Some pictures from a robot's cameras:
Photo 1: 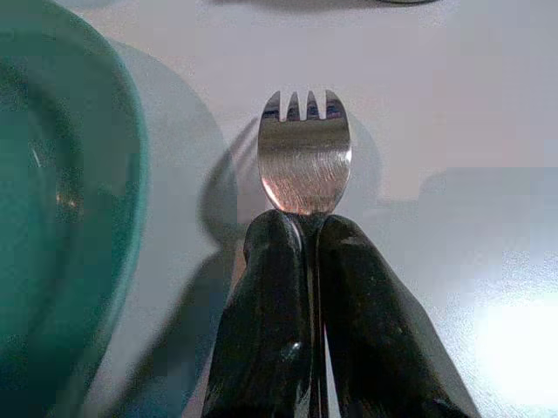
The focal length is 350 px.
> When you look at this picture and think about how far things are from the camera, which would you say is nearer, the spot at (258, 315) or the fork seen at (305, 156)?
The spot at (258, 315).
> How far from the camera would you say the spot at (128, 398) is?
92 mm.
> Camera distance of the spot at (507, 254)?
107 mm.
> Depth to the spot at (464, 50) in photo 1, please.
148 mm.
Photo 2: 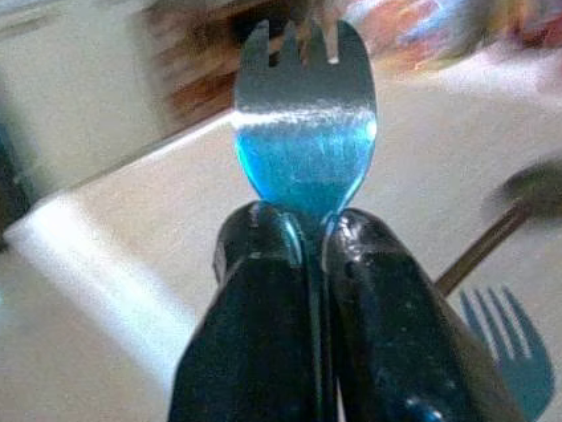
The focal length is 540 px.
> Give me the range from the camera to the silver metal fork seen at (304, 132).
107 mm.
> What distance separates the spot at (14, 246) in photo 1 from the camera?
104 mm.
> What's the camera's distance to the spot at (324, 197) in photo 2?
104 mm.
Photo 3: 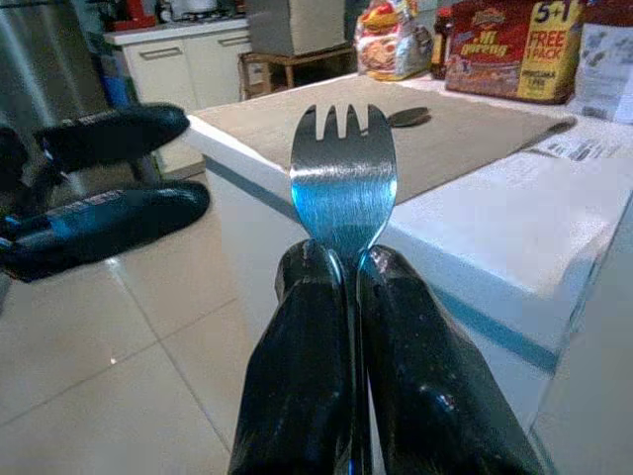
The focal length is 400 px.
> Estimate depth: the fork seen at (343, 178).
112 mm.
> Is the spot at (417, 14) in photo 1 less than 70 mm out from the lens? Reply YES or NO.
NO.
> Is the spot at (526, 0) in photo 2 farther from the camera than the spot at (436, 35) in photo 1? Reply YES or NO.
YES.
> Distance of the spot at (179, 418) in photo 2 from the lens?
60 mm.
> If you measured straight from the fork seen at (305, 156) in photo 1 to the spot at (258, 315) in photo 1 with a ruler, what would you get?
55 mm.
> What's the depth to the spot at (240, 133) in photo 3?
511 mm.
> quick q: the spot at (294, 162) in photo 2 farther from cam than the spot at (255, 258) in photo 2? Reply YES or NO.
YES.
